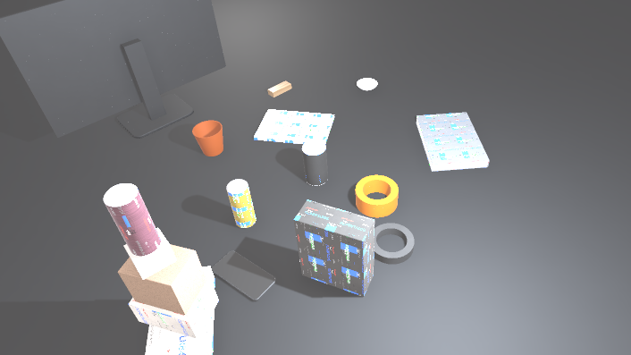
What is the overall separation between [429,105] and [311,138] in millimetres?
438

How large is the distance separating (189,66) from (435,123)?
862mm

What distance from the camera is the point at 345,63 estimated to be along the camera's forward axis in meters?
1.831

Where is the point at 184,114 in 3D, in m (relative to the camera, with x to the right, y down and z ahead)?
(-0.448, -0.218, 1.624)

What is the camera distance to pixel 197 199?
4.332ft

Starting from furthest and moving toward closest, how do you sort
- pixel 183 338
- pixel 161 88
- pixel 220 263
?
pixel 161 88
pixel 220 263
pixel 183 338

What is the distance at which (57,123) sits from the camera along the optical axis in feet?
4.718

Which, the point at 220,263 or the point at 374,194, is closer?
the point at 220,263

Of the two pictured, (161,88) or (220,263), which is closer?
(220,263)

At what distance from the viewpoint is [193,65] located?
1.635 m

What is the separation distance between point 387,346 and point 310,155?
20.82 inches

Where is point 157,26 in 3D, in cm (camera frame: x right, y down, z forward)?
(-49.3, -47.4, 148.6)

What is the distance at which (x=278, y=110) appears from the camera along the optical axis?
1.603m

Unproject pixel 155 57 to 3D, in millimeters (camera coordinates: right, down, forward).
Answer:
(-514, -388, 1533)

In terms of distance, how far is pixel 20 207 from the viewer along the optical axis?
1352 mm

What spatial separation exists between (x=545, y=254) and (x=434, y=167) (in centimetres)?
38.5

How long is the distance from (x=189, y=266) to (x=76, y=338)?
354mm

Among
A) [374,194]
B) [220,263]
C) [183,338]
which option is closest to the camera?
[183,338]

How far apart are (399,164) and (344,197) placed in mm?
211

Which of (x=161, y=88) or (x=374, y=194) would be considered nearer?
(x=374, y=194)

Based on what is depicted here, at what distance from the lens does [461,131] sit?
142.2cm

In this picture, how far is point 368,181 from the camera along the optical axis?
1255 millimetres

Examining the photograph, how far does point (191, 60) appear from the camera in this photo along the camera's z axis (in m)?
1.621
